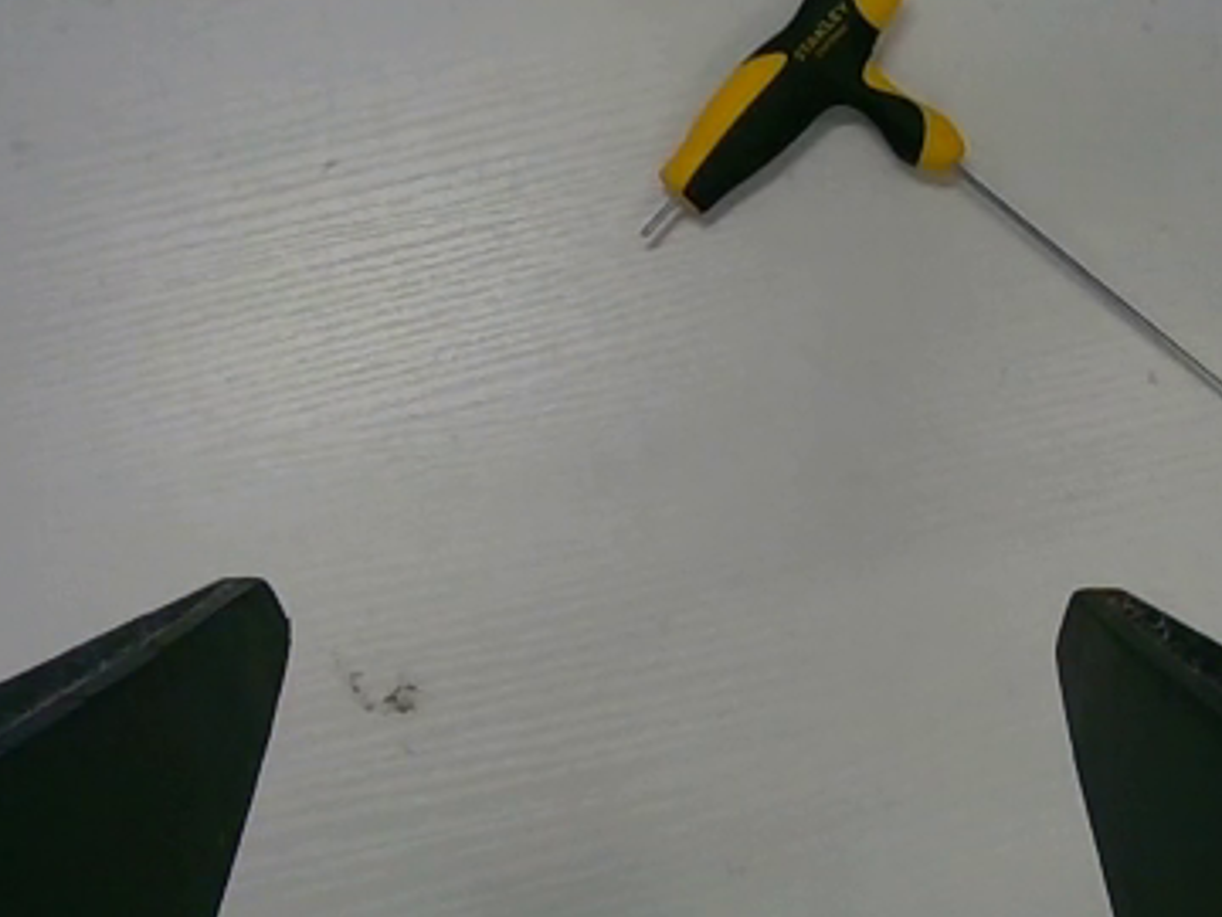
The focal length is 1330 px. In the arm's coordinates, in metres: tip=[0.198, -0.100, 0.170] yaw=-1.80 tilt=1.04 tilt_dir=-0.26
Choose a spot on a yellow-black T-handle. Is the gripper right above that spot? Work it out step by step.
Yellow-black T-handle: at (812, 69)
Going straight down, the gripper lands at: (661, 646)
Error right in the picture ≈ 0.034 m
Error up in the picture ≈ 0.136 m
Picture right, in the arm's axes = (cos(yaw), sin(yaw)) = (cos(-1.80), sin(-1.80)) = (-0.227, -0.974)
Picture up, in the arm's axes = (-sin(yaw), cos(yaw)) = (0.974, -0.227)
Move = error right * picture right + error up * picture up = 0.034 * (-0.227, -0.974) + 0.136 * (0.974, -0.227) = (0.125, -0.064) m
Target = tip + move = (0.198, -0.100) + (0.125, -0.064) = (0.323, -0.164) m
Length of the move = sqrt(0.125^2 + (-0.064)^2) = 0.140 m
Lined up (within 0.02 m)? 0.140 >= 0.02, so no
